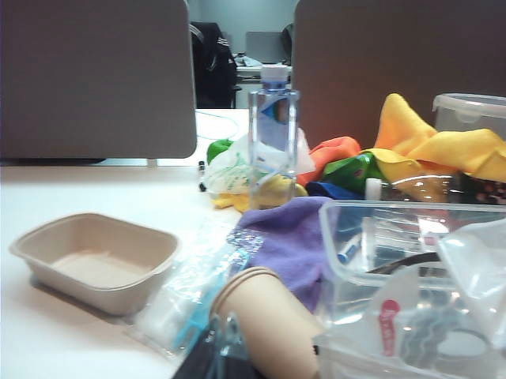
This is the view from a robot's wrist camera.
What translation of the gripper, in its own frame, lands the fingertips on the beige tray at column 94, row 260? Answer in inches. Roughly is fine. Left by 8 in; down by 8 in; forward by 11 in
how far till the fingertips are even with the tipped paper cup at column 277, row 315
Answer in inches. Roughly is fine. 5 in
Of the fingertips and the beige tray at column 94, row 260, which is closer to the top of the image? The beige tray at column 94, row 260
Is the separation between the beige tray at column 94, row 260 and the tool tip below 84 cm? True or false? True
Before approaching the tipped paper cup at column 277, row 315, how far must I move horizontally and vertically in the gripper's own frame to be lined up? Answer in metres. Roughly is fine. Right by 0.02 m; down by 0.14 m
